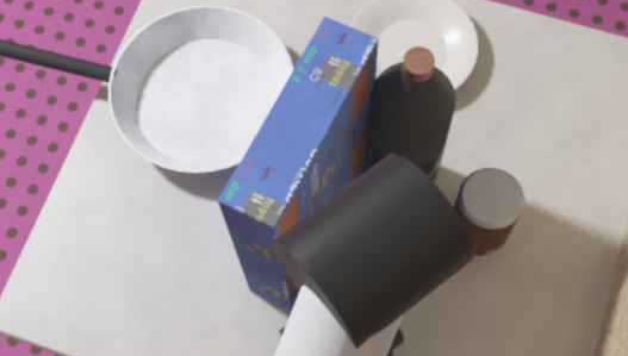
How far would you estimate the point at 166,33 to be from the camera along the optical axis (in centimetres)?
122.1

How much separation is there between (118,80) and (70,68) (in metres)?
0.062

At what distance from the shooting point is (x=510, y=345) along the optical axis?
1.075 m

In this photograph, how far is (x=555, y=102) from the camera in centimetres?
119.3

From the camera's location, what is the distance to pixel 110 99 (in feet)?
3.817

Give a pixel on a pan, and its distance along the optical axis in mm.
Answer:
(184, 85), 1214 mm

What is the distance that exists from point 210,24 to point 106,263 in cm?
34.9

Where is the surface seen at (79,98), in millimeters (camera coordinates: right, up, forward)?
(-576, 196, 2231)

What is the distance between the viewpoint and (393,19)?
124.1cm

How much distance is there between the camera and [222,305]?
1103 millimetres

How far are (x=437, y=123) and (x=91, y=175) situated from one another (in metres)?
0.486

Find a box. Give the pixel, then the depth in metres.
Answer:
(302, 152), 0.836 metres

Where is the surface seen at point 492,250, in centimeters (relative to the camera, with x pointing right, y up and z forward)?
(21.5, -8.8, 110.1)

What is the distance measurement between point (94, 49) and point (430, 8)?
4.147 ft

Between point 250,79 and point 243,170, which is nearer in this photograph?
point 243,170

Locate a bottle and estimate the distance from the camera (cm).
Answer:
[411, 112], 90.7 cm

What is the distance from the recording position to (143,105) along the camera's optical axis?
1205 mm

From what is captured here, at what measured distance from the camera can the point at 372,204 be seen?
0.573 metres

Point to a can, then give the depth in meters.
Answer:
(489, 207), 1.025 meters
